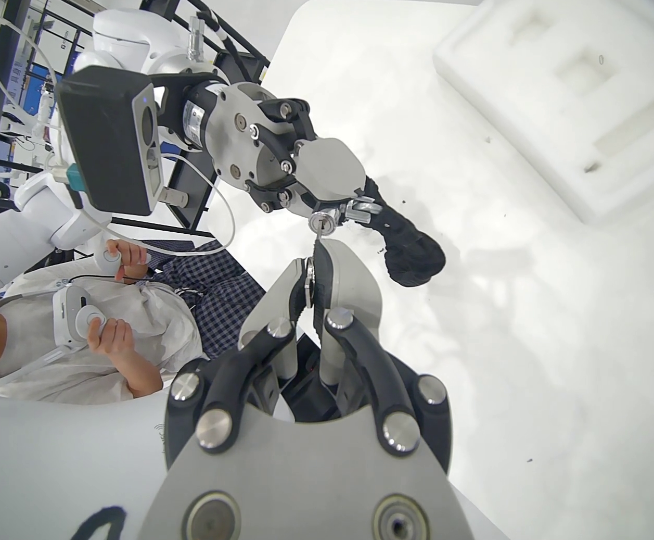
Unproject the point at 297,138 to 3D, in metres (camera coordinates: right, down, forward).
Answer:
(-0.021, -0.091, 0.166)

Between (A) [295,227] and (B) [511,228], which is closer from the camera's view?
(B) [511,228]

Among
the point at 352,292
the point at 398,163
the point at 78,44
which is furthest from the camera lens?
the point at 78,44

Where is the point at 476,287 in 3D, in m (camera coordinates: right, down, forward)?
(0.203, 0.024, 0.341)

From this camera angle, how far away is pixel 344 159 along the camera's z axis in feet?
0.55

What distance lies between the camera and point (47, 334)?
0.52m

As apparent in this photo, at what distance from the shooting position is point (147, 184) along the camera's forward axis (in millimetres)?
125

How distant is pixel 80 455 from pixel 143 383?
429mm

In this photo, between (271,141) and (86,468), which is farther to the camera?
(86,468)

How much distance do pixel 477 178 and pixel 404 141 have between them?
12.9 centimetres

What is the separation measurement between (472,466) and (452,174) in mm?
407

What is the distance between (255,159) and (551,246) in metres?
0.35

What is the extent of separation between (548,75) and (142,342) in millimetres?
981

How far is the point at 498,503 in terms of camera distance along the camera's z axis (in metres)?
0.31

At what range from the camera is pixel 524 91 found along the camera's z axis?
0.28 metres

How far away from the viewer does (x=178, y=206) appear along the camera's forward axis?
3.609 feet

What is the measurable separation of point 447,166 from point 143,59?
377 millimetres

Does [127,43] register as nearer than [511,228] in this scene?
Yes

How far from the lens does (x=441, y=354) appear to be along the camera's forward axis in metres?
0.36

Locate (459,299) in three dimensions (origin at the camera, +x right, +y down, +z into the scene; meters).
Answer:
(0.183, 0.041, 0.352)

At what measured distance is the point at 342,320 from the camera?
8.6 centimetres

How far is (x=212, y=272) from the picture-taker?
83.0 cm

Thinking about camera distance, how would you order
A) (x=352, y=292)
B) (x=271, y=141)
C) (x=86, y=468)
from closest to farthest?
(x=352, y=292) → (x=271, y=141) → (x=86, y=468)
